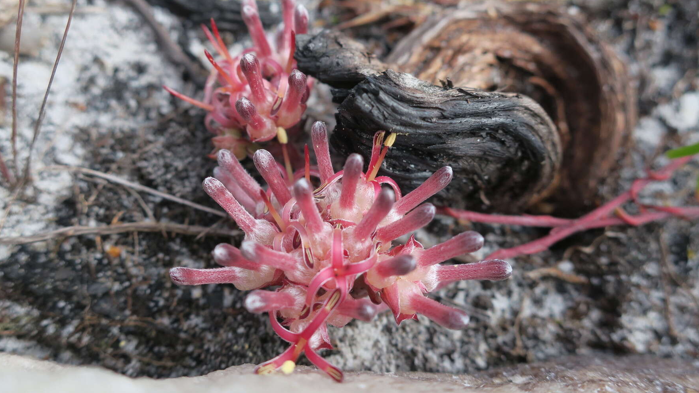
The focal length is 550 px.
- the dry twig at [120, 230] depth estimate (inches): 4.8
- the pink plant stem at [507, 218] vs the pink flower cluster at [333, 248] closest: pink flower cluster
- distance the point at [529, 289] to the dry twig at [120, 230] (inches): 3.8
- camera range to the point at [74, 283] (inches): 4.6
- the thin dry grass stalk at [16, 49] distance from lens (inches): 4.1
- the point at [441, 342] depth value (inches): 4.8
